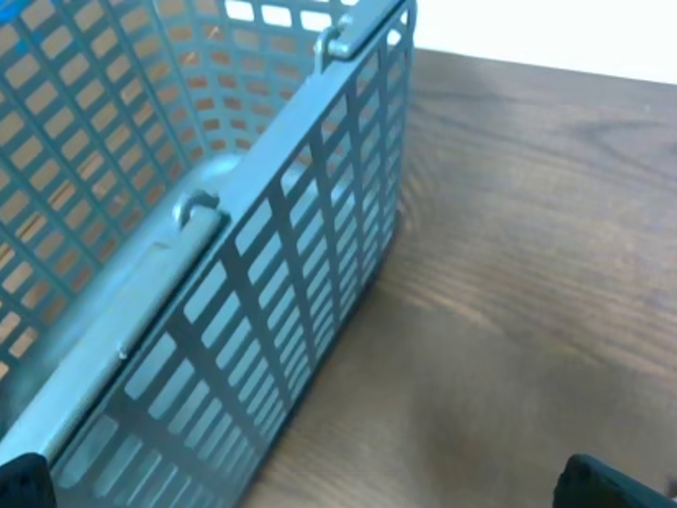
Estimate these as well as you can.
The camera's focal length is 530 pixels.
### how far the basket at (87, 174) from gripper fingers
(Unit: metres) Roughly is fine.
0.42 metres.

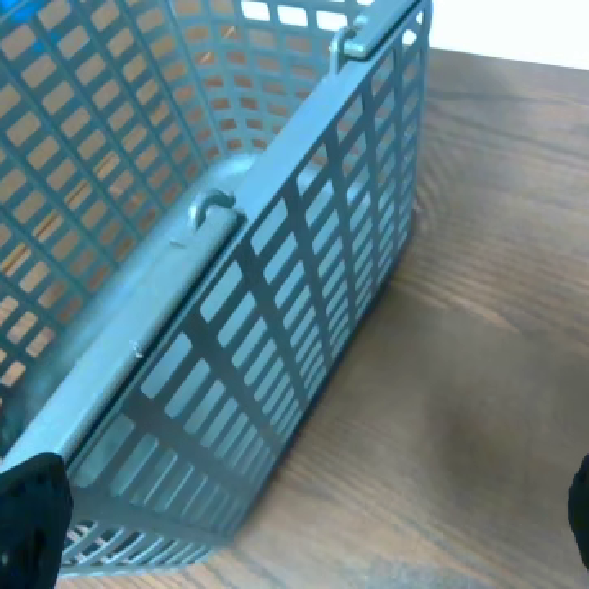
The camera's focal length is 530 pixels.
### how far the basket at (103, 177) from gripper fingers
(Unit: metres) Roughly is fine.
0.42 metres.

